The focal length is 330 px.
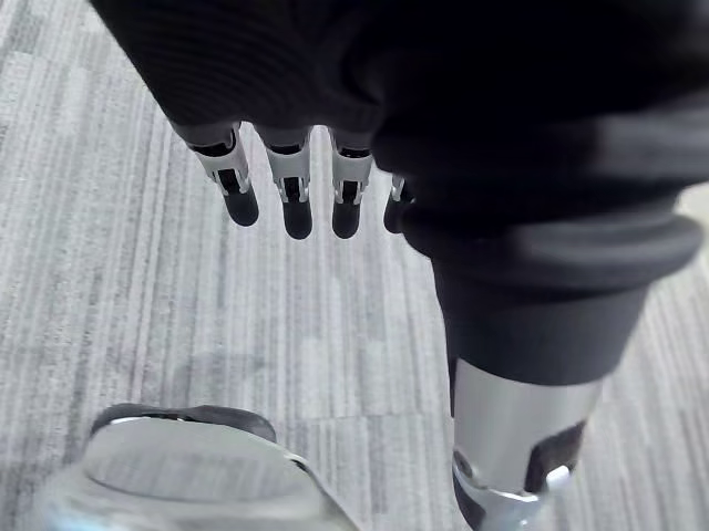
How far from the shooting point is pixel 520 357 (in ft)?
0.232

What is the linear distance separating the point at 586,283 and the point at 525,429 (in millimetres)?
38

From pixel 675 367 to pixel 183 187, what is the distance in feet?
3.682

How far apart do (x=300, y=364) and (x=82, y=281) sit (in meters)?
0.268

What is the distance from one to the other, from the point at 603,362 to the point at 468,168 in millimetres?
52

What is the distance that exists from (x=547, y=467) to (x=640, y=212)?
2.57 inches

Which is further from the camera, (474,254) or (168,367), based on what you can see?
(168,367)

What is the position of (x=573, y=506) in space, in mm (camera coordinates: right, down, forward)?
(370, 405, 588)

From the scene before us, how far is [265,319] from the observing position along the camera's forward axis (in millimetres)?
447

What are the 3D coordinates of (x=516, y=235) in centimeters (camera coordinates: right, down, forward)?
(2.8, -0.8, 6.2)

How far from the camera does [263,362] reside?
0.430m

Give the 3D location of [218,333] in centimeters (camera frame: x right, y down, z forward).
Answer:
(-18.2, 7.1, 41.9)

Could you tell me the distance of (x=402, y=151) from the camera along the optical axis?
0.069 m

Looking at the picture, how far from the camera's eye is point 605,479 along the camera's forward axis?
0.645m

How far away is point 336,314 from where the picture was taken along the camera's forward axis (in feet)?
1.603

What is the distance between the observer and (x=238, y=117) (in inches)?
3.54

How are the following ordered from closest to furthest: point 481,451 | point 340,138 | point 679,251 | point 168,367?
point 679,251
point 481,451
point 340,138
point 168,367

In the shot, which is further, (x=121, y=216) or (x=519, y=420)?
(x=121, y=216)

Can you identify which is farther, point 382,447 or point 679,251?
point 382,447

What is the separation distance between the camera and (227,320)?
427mm

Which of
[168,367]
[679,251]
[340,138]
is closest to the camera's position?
[679,251]

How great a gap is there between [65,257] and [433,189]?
0.465 metres

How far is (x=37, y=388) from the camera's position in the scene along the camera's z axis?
33.6cm
